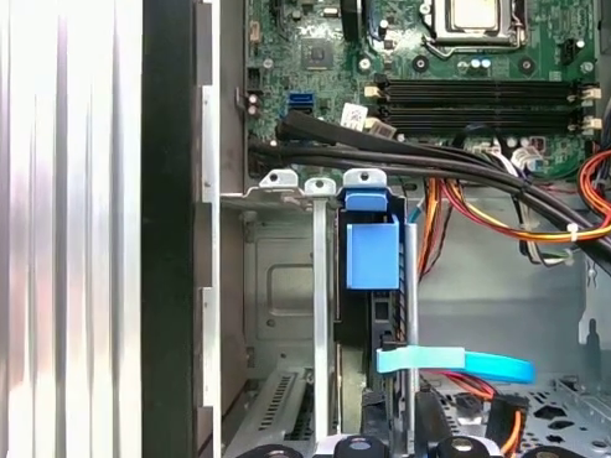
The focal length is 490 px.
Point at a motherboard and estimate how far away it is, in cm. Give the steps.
Location: (409, 27)
Edges: (248, 45), (594, 45)
Span in the image = 594 − 248 = 346 px
Real span ≈ 24.3 cm
Distance from the camera = focal length × real span / span in the image = 490 × 24.3 / 346 = 34.4 cm
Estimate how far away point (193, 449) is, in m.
0.18
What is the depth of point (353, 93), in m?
0.34
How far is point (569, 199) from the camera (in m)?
0.34
